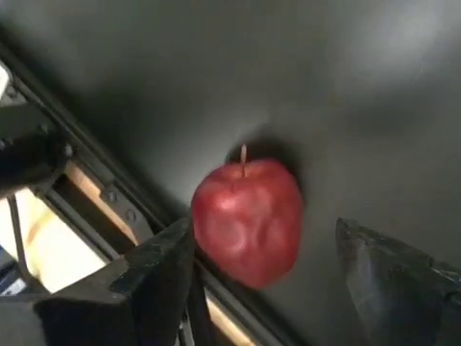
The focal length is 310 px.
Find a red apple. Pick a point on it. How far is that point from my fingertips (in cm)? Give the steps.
Where the fingertips would meet: at (266, 230), depth ~ 11.0 cm
Red apple: at (247, 223), depth ~ 16.7 cm
Ahead = object depth - fingertip depth = 16.7 - 11.0 = 5.7 cm
Right of the fingertips ~ -0.5 cm
Down from the fingertips ~ 0.6 cm
Total distance = sqrt(ahead**2 + right**2 + down**2) = sqrt(5.7**2 + (-0.5)**2 + 0.6**2) = 5.8 cm
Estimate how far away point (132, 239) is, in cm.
26.6
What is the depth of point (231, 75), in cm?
19.8
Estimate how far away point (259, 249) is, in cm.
17.1
